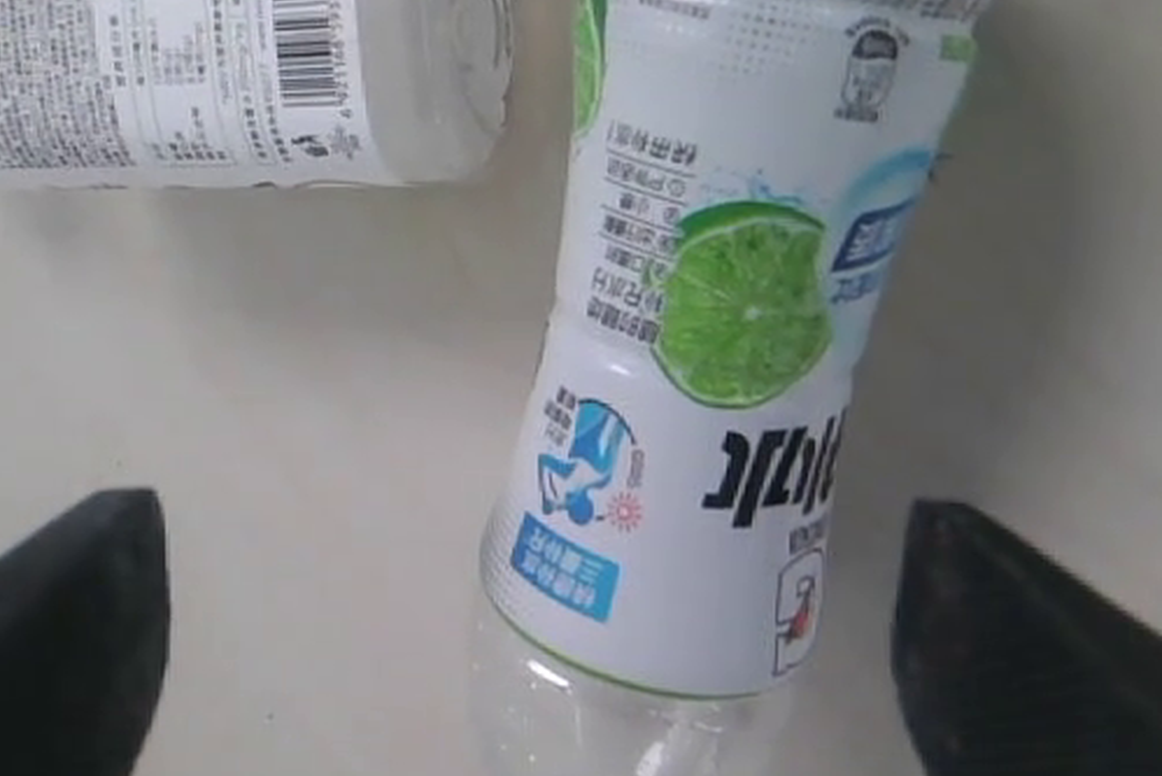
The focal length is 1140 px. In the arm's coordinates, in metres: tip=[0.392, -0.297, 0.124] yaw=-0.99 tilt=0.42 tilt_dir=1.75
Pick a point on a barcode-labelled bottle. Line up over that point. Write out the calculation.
Barcode-labelled bottle: at (282, 31)
Spot straight below the gripper: (725, 373)
Gap right in the picture ≈ -0.085 m
Gap up in the picture ≈ 0.056 m
Picture right, in the arm's axes = (cos(yaw), sin(yaw)) = (cos(-0.99), sin(-0.99)) = (0.549, -0.836)
Picture up, in the arm's axes = (-sin(yaw), cos(yaw)) = (0.836, 0.549)
Move = gap right · picture right + gap up · picture up = -0.085 · (0.549, -0.836) + 0.056 · (0.836, 0.549) = (0.000, 0.102) m
New position = tip + move = (0.392, -0.297) + (0.000, 0.102) = (0.392, -0.195) m
Distance to move = √(0.000² + 0.102²) = 0.102 m
Lined up before moving (within 0.02 m)? 0.102 ≥ 0.02, so no
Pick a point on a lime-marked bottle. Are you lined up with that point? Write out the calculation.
Lime-marked bottle: at (774, 26)
Spot straight below the gripper: (725, 373)
Gap right in the picture ≈ 0.006 m
Gap up in the picture ≈ 0.057 m
Picture right, in the arm's axes = (cos(yaw), sin(yaw)) = (cos(-0.99), sin(-0.99)) = (0.549, -0.836)
Picture up, in the arm's axes = (-sin(yaw), cos(yaw)) = (0.836, 0.549)
Move = gap right · picture right + gap up · picture up = 0.006 · (0.549, -0.836) + 0.057 · (0.836, 0.549) = (0.051, 0.026) m
New position = tip + move = (0.392, -0.297) + (0.051, 0.026) = (0.443, -0.271) m
Distance to move = √(0.051² + 0.026²) = 0.057 m
Lined up (within 0.02 m)? 0.057 ≥ 0.02, so no
